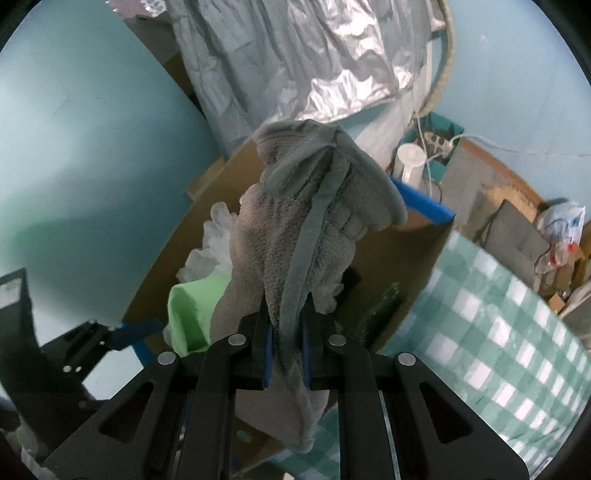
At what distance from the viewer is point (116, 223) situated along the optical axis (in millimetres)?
284

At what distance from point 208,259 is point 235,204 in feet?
0.326

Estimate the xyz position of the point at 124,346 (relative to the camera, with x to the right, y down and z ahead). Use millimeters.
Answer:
(-143, 95, 147)

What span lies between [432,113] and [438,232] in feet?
3.849

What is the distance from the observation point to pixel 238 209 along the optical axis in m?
0.284

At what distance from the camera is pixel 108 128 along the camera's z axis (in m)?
0.197

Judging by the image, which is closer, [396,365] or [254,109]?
[396,365]

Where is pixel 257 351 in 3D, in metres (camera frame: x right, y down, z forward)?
(-0.010, 0.040, 0.074)

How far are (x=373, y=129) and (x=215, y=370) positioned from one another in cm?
82.3

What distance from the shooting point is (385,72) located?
0.300 m

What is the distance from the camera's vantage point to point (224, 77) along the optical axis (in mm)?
247

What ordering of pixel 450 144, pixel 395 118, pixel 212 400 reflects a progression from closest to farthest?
pixel 212 400 → pixel 395 118 → pixel 450 144

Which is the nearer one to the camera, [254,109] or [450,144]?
[254,109]

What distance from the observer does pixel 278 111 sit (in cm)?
33.6

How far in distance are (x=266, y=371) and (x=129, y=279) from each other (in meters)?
0.408

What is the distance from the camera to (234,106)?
11.14 inches

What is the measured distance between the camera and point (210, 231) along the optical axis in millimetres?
192

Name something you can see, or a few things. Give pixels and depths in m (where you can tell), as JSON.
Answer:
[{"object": "white cup", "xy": [410, 162], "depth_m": 0.743}, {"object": "grey fleece mitten", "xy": [295, 240]}, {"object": "green cloth", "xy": [192, 310], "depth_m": 0.168}, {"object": "green-and-white checked cloth", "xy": [509, 350]}, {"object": "silver crinkled sheet", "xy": [306, 62], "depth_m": 0.294}, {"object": "puff", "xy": [210, 240], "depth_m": 0.190}]
